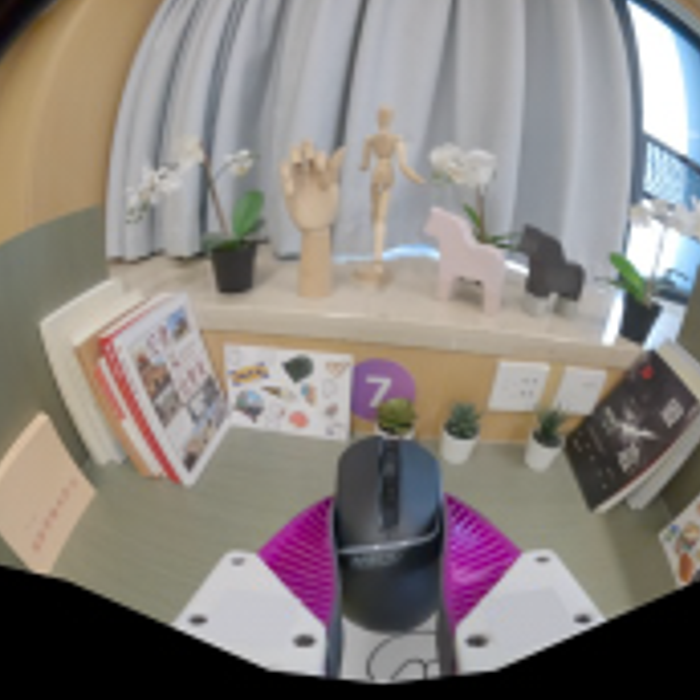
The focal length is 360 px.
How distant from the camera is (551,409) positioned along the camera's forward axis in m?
0.517

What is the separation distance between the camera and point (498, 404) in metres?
0.527

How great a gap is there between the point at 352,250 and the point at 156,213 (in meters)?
0.544

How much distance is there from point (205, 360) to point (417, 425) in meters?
0.360

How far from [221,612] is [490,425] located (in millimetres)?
556

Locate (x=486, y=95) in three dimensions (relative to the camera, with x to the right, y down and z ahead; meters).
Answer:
(0.297, -0.598, 0.621)

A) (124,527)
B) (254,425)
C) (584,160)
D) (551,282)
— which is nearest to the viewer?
(124,527)

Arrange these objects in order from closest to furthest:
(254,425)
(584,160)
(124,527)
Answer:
(124,527) → (254,425) → (584,160)

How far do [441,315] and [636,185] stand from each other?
0.829m

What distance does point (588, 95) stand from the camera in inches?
21.43

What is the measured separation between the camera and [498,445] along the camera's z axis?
1.843 feet

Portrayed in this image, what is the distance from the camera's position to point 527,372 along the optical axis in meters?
0.496

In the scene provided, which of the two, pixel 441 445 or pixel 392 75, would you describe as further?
pixel 392 75

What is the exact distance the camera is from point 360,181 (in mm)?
721

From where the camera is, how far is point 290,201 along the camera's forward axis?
48.6 cm

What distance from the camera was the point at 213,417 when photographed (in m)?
0.543

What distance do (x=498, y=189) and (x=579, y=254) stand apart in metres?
0.273

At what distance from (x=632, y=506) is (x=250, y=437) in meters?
0.656

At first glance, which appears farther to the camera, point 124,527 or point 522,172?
point 522,172

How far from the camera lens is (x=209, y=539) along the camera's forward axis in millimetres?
386

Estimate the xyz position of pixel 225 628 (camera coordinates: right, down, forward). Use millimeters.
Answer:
(-32, 66, 61)

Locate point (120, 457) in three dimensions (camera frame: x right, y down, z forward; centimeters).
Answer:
(-38.6, 17.2, 47.6)

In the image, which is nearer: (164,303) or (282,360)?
(164,303)
